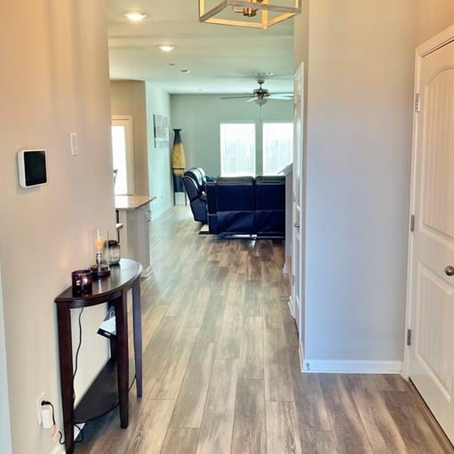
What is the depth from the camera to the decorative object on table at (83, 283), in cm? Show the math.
Edges: (82, 269), (82, 296)
True span parallel to the image plane ≈ 13.0 cm
Span in the image = 296 - 269 = 27 px
Focal length ≈ 440 px
Distance from the camera = focal length * true span / span in the image = 440 * 13.0 / 27 = 211.9 cm
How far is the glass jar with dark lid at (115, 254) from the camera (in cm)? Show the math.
Edges: (113, 239), (115, 266)
True span parallel to the image plane ≈ 15.4 cm
Span in the image = sqrt((115 - 113)^2 + (266 - 239)^2) = 27 px
Distance from the camera = focal length * true span / span in the image = 440 * 15.4 / 27 = 251.0 cm
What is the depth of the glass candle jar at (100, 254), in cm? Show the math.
Edges: (96, 230), (101, 278)
True span parallel to the image plane ≈ 26.1 cm
Span in the image = sqrt((101 - 96)^2 + (278 - 230)^2) = 48 px
Distance from the camera = focal length * true span / span in the image = 440 * 26.1 / 48 = 239.2 cm
